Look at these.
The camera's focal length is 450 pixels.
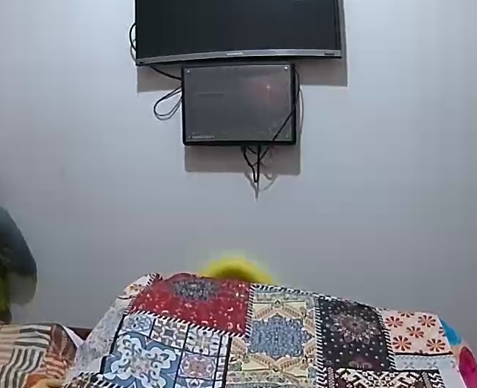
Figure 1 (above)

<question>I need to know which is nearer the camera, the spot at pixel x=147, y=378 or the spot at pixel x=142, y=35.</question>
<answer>The spot at pixel x=147, y=378</answer>
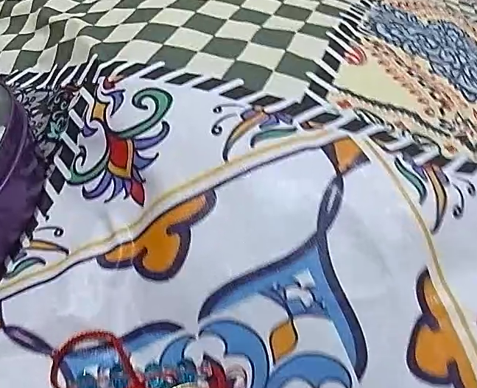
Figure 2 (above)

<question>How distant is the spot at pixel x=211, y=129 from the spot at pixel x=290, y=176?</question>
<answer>0.03 m</answer>
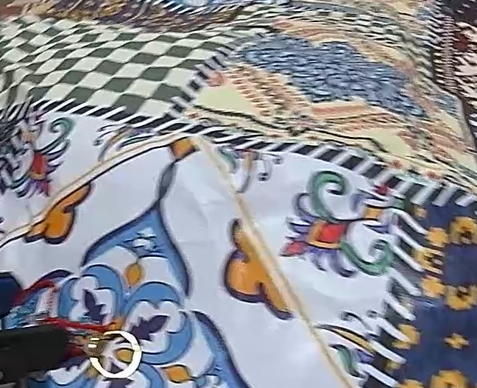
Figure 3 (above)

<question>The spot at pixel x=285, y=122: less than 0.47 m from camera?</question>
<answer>Yes</answer>
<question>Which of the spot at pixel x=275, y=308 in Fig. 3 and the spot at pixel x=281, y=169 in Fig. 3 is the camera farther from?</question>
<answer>The spot at pixel x=281, y=169 in Fig. 3</answer>
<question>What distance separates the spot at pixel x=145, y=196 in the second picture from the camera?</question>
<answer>0.14 m</answer>
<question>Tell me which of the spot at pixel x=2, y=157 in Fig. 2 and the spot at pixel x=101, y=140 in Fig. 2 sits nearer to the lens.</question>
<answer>The spot at pixel x=2, y=157 in Fig. 2</answer>
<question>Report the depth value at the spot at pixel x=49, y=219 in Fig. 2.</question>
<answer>0.15 m</answer>
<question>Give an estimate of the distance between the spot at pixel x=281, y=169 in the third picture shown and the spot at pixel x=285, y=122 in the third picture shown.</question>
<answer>0.04 m</answer>
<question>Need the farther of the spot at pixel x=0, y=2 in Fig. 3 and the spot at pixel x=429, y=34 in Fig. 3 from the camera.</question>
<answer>The spot at pixel x=0, y=2 in Fig. 3</answer>
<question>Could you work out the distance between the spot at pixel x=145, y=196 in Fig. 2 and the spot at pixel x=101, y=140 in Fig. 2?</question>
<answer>0.03 m</answer>
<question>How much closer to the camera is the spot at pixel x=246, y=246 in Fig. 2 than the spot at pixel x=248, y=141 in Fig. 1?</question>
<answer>1.45 m</answer>
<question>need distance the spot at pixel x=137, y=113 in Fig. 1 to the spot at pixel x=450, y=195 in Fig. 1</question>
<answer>1.19 m</answer>
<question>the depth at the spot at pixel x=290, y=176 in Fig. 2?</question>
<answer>0.13 m</answer>
